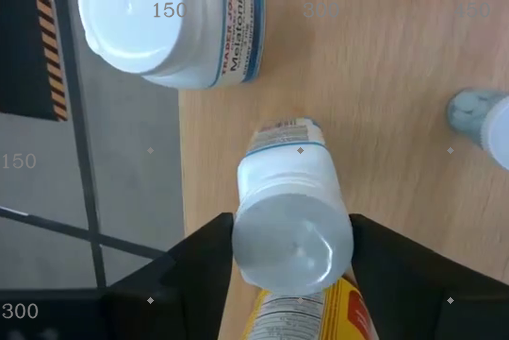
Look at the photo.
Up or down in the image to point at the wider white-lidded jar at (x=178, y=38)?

up

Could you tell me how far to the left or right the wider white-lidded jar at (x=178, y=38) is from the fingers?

3.6 cm to the left

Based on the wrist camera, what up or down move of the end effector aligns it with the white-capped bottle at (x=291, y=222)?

1.0 cm up

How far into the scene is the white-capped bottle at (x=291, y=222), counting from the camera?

9.1 cm

